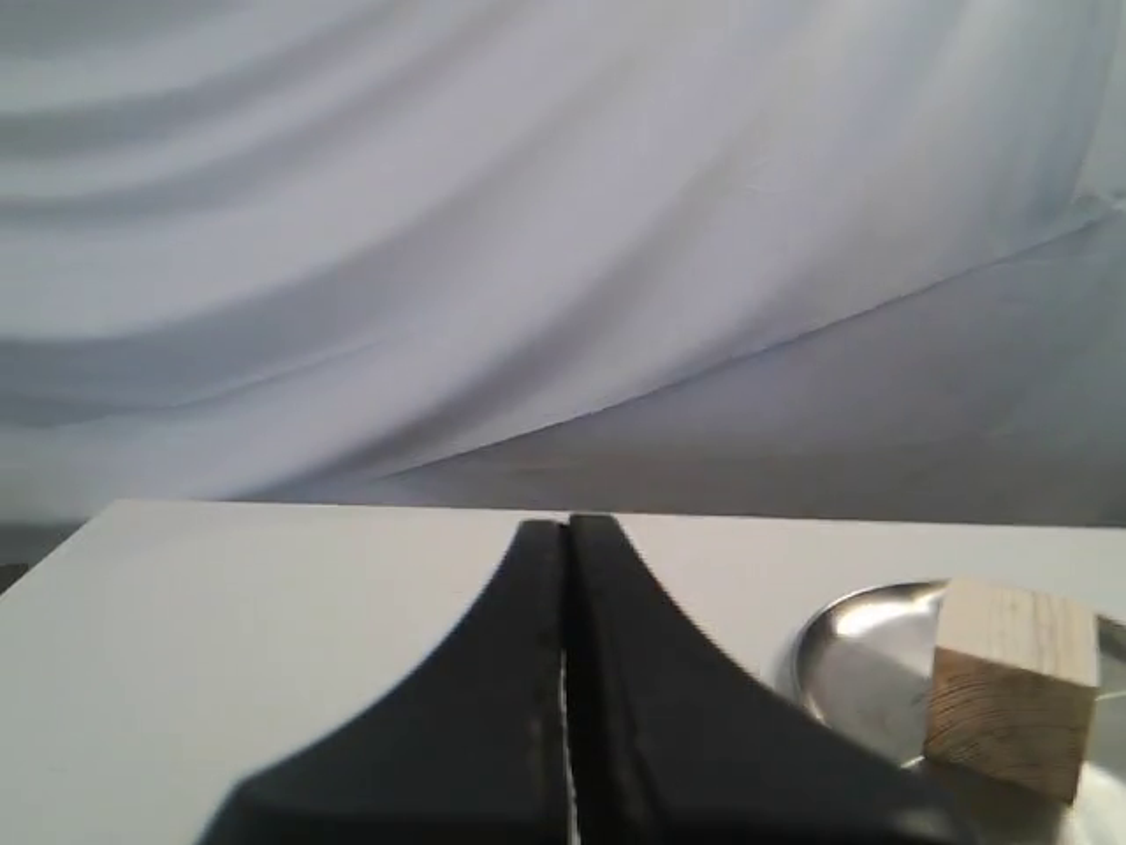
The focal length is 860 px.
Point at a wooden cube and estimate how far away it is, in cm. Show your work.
Location: (1014, 690)
Edge pixels: (993, 776), (1030, 592)
Apparent size = sqrt((1030 - 993)^2 + (776 - 592)^2) = 188 px
True size ≈ 10.6 cm
Distance = focal length * true size / apparent size = 860 * 10.6 / 188 = 48.5 cm
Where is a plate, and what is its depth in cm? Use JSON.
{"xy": [862, 652], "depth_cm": 58.4}
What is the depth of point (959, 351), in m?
1.006
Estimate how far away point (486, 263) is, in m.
0.853
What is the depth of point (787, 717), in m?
0.069
